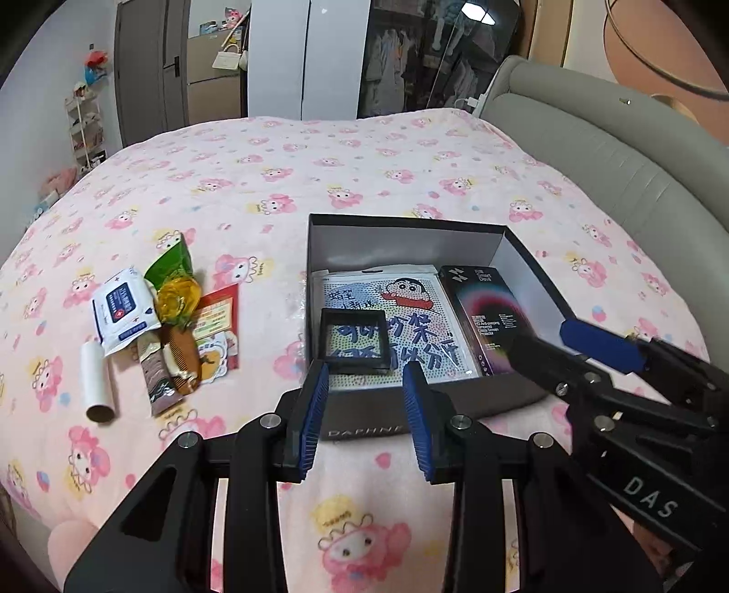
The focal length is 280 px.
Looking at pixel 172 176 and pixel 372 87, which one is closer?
pixel 172 176

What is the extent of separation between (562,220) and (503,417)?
49.7 cm

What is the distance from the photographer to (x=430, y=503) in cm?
20.2

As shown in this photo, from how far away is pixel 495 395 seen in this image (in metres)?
0.23

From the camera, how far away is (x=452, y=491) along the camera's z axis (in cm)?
21.1

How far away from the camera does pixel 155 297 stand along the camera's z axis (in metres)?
0.32

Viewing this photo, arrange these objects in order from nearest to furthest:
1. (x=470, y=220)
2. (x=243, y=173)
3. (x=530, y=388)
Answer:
(x=530, y=388) < (x=470, y=220) < (x=243, y=173)

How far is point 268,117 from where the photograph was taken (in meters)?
1.00

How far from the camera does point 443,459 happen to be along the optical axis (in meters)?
0.07

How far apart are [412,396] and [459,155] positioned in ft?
2.78

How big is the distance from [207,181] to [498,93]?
137.4 cm

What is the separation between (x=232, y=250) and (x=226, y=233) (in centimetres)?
5.1

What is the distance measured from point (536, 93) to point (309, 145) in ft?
3.33

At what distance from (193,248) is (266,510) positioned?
0.47 metres

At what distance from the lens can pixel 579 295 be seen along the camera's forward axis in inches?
14.01

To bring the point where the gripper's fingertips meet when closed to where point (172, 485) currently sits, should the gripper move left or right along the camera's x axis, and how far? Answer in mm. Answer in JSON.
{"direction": "left", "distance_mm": 52}

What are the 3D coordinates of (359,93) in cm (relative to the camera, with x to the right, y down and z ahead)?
(-2.5, -142.6, 158.8)

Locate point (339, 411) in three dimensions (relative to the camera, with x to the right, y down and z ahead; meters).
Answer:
(-0.017, 0.086, 0.197)

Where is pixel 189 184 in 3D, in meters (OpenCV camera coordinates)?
(-0.422, -0.272, 0.547)

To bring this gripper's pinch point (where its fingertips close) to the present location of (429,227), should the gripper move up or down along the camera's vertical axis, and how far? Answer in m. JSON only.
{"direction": "up", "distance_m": 0.129}

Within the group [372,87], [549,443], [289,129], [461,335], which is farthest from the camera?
[372,87]

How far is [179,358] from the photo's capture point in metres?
0.28

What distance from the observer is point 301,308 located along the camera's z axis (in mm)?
359

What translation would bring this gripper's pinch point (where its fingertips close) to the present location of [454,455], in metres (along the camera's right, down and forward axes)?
(0.026, 0.010, -0.063)

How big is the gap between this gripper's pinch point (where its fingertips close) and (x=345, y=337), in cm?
16.9

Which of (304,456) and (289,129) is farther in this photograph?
(289,129)

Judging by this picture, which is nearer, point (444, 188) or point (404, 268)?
point (404, 268)
